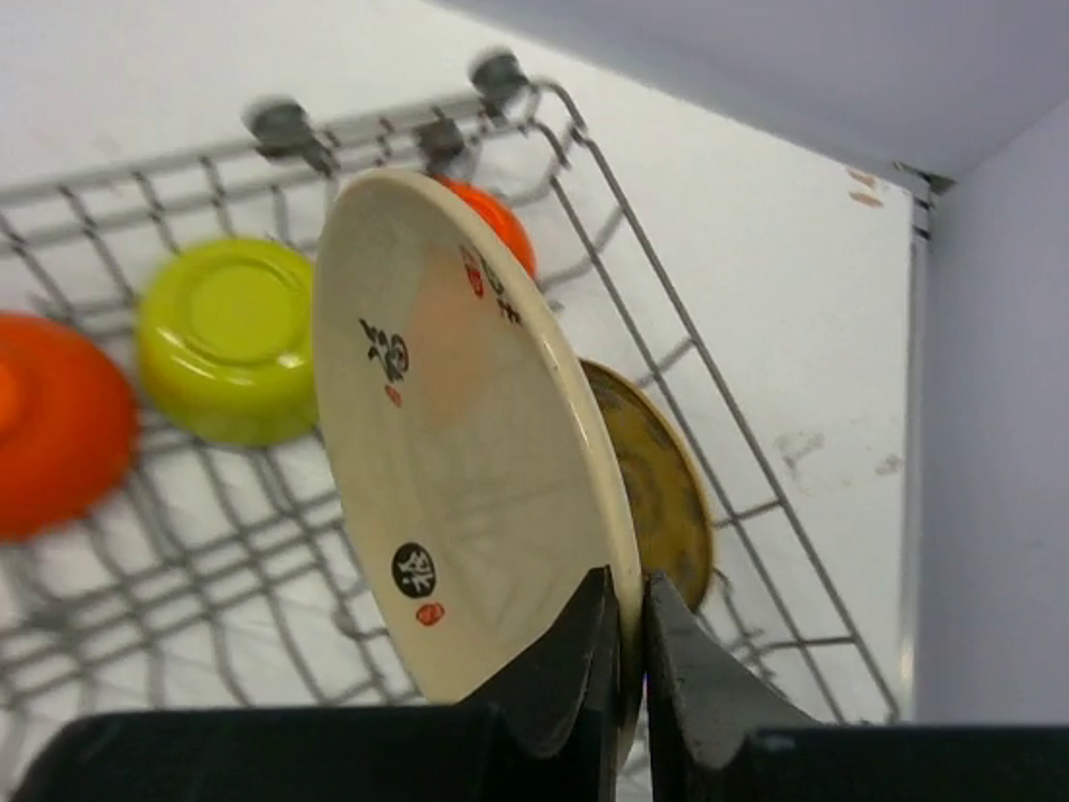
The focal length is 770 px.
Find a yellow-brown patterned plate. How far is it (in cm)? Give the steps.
Pixel: (665, 487)
Edges: (629, 381), (696, 606)
Apparent size = √((696 - 629)² + (606 - 381)²) = 235 px
True size ≈ 11.2 cm
Distance = focal length · true size / apparent size = 770 · 11.2 / 235 = 36.7 cm
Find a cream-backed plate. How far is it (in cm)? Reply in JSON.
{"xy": [475, 467], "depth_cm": 19.6}
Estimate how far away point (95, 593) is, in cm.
36.5
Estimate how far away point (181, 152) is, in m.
0.435
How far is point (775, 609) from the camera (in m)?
0.495
